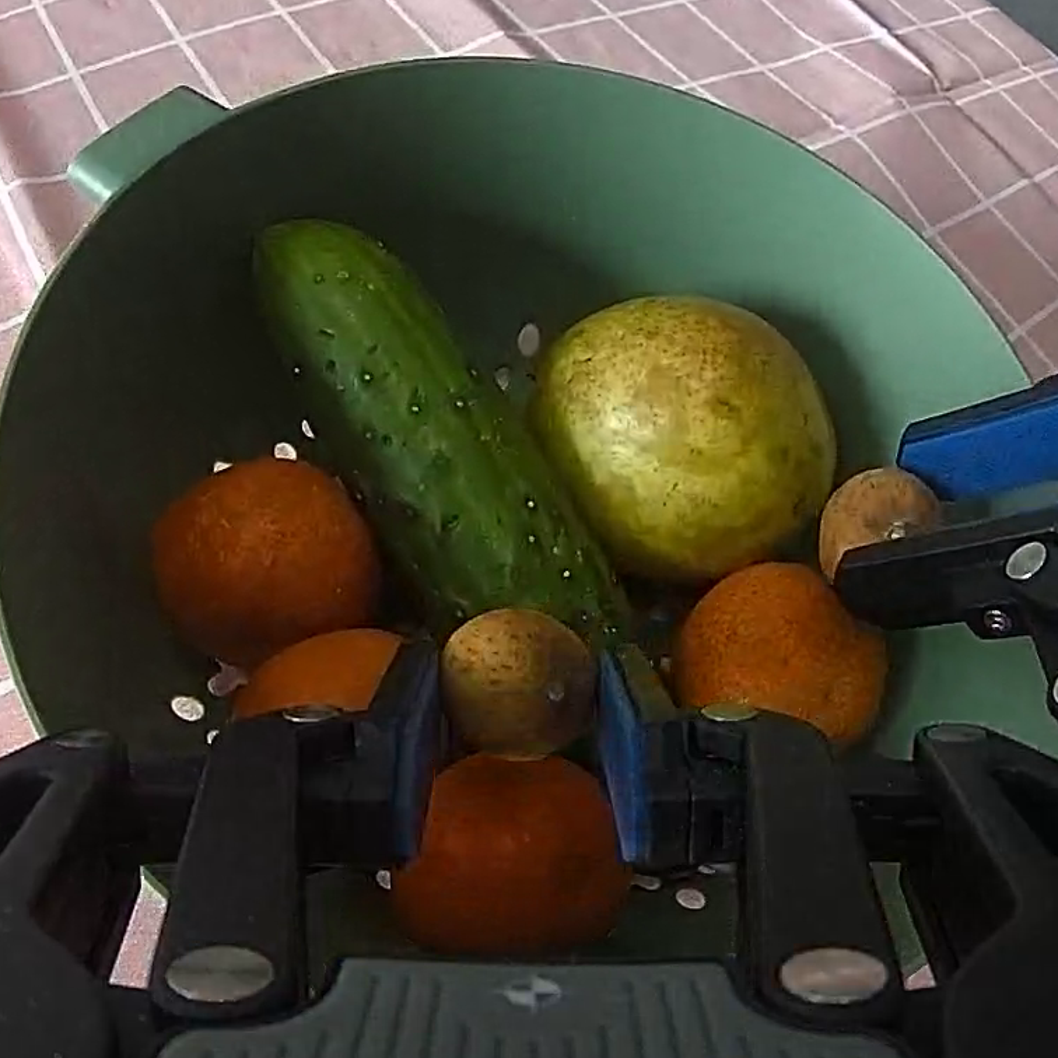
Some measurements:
<question>Rotating the image by a full turn, which half holds the yellow fruit located at x=692, y=438, right or left?</question>
<answer>right</answer>
<question>Would cropping away the left half of this picture keep the yellow fruit located at x=692, y=438 in view?</question>
<answer>yes</answer>
<question>If pixel rows were numbered from the bottom of the photo upward, which of the round green plastic colander located at x=536, y=192 or the yellow fruit located at x=692, y=438 would sit on a higher-numbered row?</question>
<answer>the round green plastic colander</answer>
